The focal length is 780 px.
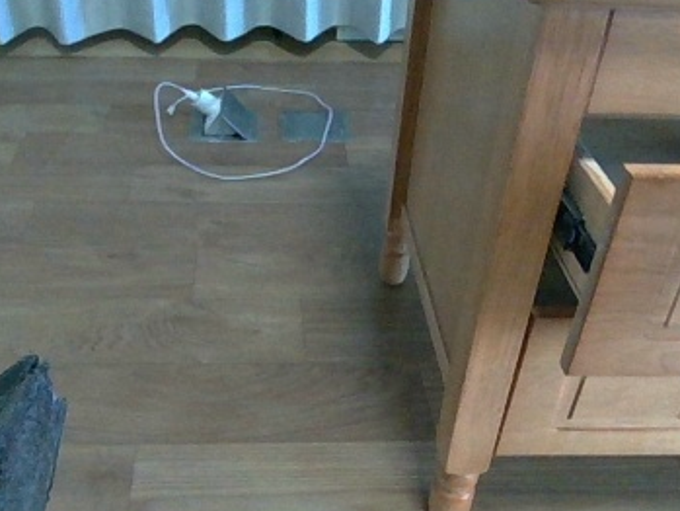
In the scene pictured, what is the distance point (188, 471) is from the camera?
0.762 metres

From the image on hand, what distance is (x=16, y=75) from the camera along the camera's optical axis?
1.532 metres

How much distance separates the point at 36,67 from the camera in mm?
1575

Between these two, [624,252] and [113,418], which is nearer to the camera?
[624,252]

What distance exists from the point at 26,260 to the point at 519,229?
748 millimetres

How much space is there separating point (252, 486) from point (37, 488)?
691 mm

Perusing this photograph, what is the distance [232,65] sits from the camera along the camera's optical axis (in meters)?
1.620

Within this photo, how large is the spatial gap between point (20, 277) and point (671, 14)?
2.750 feet

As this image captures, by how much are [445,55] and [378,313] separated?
1.271 ft

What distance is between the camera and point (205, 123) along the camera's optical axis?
137.9 centimetres

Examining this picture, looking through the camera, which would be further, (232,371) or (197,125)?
(197,125)

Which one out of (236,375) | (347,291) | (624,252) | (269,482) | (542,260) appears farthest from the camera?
(347,291)

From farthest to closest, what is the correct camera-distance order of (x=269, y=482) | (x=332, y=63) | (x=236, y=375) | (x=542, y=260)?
(x=332, y=63), (x=236, y=375), (x=269, y=482), (x=542, y=260)

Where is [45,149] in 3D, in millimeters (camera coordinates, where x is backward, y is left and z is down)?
(-1282, 498, -179)

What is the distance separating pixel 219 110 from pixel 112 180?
275mm

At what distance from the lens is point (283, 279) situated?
1023 mm

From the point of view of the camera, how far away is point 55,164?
1240mm

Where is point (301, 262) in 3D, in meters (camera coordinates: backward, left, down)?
(-1.059, 0.054, 0.009)

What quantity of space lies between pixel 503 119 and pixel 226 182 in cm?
78.1

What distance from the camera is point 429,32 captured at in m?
0.771

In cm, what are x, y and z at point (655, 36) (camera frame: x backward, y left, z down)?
(-43.7, -17.5, -12.2)

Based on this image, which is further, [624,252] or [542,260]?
[542,260]

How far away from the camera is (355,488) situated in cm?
75.7
